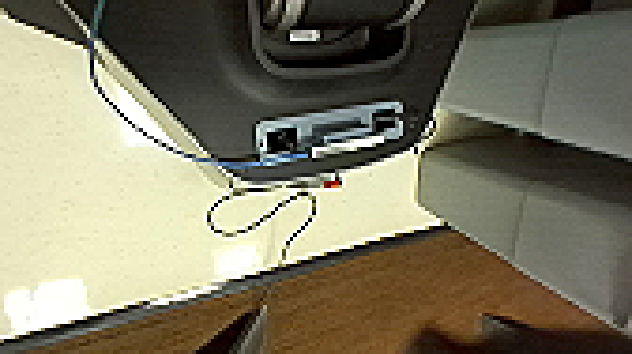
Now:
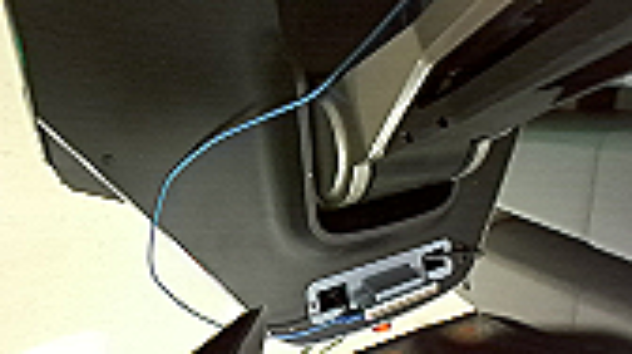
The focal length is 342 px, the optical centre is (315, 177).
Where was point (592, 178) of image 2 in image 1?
[548, 67]
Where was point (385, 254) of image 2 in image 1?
[336, 104]
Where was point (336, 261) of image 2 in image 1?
[285, 102]
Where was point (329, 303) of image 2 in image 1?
[278, 145]
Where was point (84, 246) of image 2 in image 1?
[42, 122]
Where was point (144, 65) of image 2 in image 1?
out of view
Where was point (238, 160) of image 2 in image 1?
out of view
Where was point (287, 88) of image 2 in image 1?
out of view
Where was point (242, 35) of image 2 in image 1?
out of view
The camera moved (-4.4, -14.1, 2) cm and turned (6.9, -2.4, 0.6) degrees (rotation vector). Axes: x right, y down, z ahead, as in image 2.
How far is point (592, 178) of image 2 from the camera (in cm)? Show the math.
Same point in image 1: (548, 67)
Lens distortion: small
With the camera's turn undone = (548, 67) rotated by (-6.9, 2.4, -0.6) degrees = (561, 106)
Disparity in y = 106 - 178 = -72 px
Pixels from centre = 106 - 177 = -71 px
Depth = (focal length × move down - pixels from centre × move ahead) / disparity = (342 × (-14.1) - (-71) × 2) / (-72) = (-4822.2 - (-142)) / (-72) = -4680.2 / (-72) = 65.0 cm
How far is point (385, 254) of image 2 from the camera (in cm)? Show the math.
Same point in image 1: (336, 104)
Lens distortion: small
With the camera's turn undone = (336, 104) rotated by (-6.9, 2.4, -0.6) degrees = (349, 146)
Disparity in y = 146 - 254 = -108 px
Pixels from centre = 146 - 177 = -31 px
Depth = (focal length × move down - pixels from centre × move ahead) / disparity = (342 × (-14.1) - (-31) × 2) / (-108) = (-4822.2 - (-62)) / (-108) = -4760.2 / (-108) = 44.1 cm
